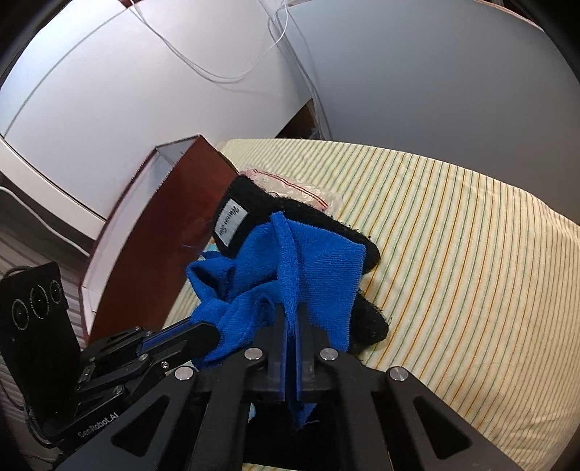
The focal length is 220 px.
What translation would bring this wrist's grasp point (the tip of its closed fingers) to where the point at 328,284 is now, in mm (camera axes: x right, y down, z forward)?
(21, -17, 0)

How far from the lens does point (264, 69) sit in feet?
1.378

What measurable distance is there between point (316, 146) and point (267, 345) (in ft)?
0.895

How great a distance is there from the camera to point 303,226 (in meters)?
0.149

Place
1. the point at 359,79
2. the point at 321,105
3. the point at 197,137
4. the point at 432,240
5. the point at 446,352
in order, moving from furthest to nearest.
1. the point at 321,105
2. the point at 359,79
3. the point at 197,137
4. the point at 432,240
5. the point at 446,352

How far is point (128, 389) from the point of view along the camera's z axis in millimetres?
72

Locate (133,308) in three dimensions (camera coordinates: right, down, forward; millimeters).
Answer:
(-194, 71, 222)

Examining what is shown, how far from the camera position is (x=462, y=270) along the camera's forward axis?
5.84 inches

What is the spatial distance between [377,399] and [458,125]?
624mm

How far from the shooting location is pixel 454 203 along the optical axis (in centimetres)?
17.2

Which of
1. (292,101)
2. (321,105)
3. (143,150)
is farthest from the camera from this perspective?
(321,105)

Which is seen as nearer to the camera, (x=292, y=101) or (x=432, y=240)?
(x=432, y=240)

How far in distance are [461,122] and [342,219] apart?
49.2cm

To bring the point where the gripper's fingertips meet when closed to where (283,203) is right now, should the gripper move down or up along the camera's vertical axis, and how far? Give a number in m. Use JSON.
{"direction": "up", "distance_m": 0.076}

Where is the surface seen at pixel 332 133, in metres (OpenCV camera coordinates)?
(0.145, -0.417, 0.706)

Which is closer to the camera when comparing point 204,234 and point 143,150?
point 204,234

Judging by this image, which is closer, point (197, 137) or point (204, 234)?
point (197, 137)

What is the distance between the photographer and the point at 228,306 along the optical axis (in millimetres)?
138

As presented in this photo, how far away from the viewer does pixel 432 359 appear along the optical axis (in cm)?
13.2

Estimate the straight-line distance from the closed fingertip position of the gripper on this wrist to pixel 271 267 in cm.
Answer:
4.3

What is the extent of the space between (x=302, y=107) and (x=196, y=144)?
523 mm

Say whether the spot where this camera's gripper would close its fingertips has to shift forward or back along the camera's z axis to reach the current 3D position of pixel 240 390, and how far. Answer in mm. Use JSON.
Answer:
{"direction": "back", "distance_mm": 71}

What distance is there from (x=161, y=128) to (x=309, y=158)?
0.957ft

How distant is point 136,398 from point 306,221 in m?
0.168

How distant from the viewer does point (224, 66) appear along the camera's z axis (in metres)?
0.348

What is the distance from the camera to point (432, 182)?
0.190 meters

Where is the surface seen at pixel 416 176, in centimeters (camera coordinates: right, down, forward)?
(13.2, -7.8, 20.0)
